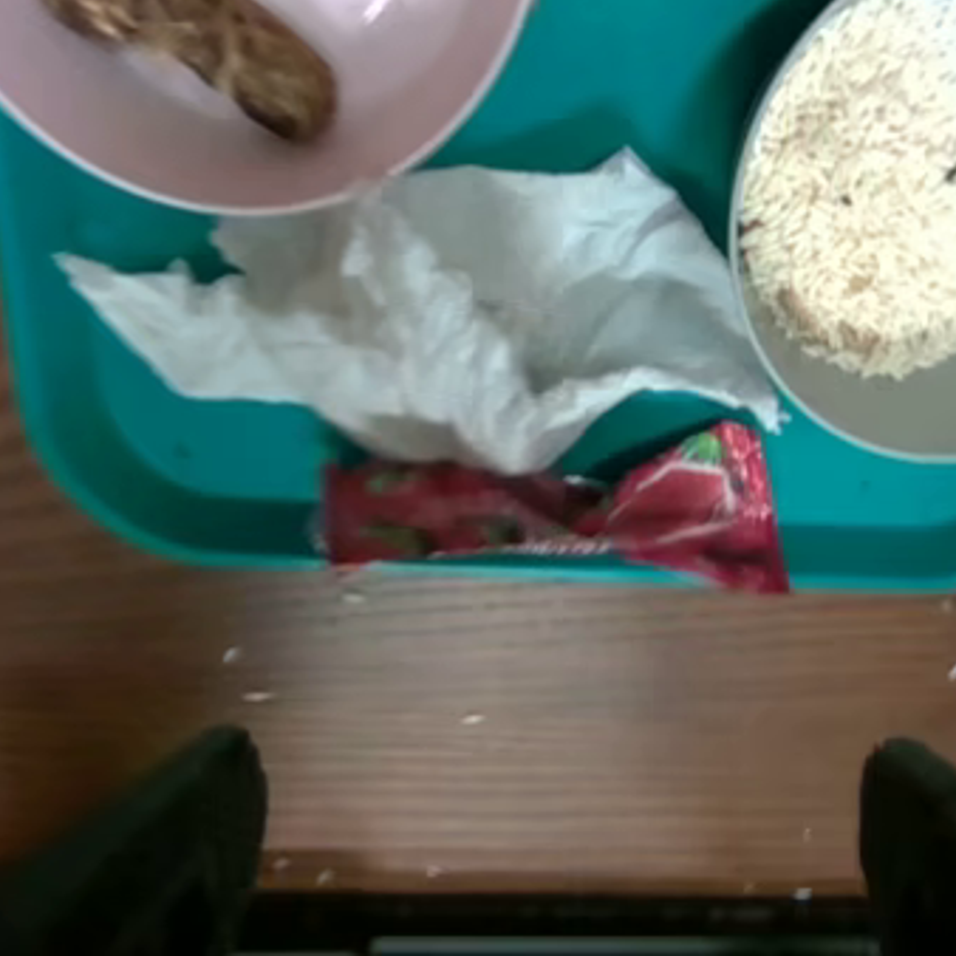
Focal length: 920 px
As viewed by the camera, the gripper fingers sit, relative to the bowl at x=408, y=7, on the right.
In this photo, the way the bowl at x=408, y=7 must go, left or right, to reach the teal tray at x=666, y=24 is right.
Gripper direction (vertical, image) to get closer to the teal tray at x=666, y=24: up.
